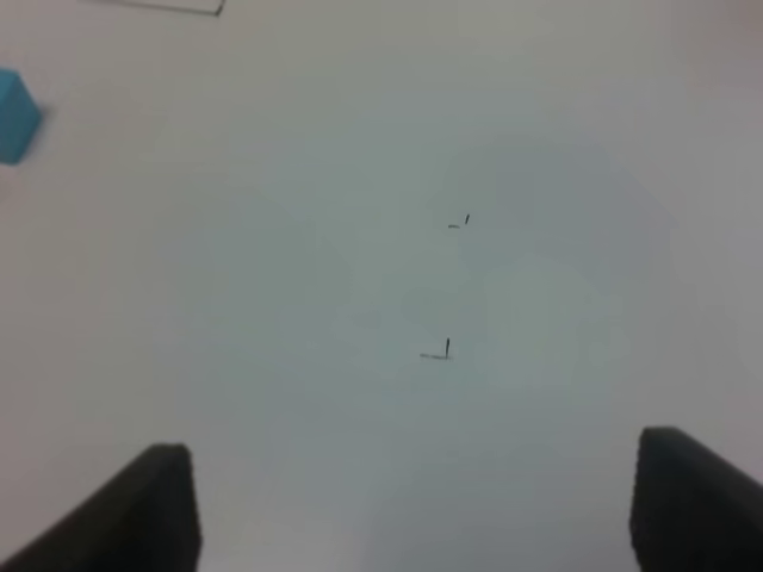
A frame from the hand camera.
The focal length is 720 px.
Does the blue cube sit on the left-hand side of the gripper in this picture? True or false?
True.
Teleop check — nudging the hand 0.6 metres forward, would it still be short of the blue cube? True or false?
False.
